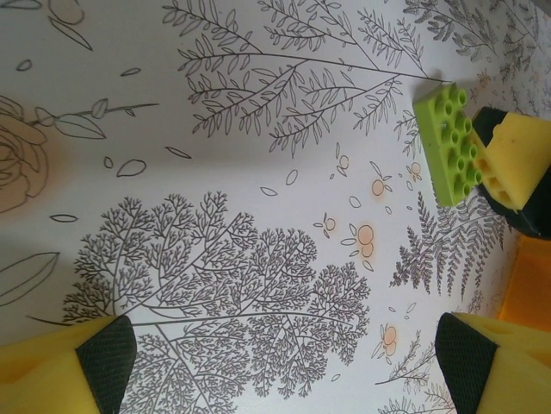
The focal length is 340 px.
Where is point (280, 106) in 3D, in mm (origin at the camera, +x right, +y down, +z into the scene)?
(1, -39, 129)

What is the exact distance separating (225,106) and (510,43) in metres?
0.25

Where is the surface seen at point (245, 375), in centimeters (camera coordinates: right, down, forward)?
(-1.2, 6.4, 12.7)

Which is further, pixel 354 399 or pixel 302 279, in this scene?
pixel 354 399

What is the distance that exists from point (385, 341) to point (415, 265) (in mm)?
45

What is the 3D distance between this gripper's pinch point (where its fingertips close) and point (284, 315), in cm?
4.3

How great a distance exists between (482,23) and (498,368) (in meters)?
0.23

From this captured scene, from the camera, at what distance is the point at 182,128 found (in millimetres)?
107

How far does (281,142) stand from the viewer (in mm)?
130

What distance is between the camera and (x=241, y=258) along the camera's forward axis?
0.403 ft

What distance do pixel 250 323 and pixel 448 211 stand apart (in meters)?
0.15

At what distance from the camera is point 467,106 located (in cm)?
21.4

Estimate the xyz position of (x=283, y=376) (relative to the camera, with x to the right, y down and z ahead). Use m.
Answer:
(0.002, 0.069, 0.137)

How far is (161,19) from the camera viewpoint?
0.10m

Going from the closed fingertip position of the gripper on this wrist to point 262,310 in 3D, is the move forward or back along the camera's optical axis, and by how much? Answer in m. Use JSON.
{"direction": "forward", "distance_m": 0.036}

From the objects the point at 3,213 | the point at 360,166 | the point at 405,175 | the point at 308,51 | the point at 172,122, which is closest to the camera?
the point at 3,213

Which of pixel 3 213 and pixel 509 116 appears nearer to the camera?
pixel 3 213

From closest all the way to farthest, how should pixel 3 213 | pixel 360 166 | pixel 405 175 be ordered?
pixel 3 213 < pixel 360 166 < pixel 405 175

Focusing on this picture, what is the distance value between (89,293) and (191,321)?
3.3 cm

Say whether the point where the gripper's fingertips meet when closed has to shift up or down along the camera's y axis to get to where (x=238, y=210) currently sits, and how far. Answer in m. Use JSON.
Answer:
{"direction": "up", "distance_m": 0.033}

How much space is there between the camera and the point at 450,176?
0.615 ft

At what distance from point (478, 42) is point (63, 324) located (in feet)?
0.88

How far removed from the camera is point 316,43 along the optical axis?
0.14 meters

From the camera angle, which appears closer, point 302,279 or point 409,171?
point 302,279

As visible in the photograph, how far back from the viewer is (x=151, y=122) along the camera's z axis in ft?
0.33

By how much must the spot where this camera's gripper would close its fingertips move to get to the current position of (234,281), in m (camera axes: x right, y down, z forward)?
(-0.018, -0.008, 0.028)

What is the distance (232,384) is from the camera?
124 millimetres
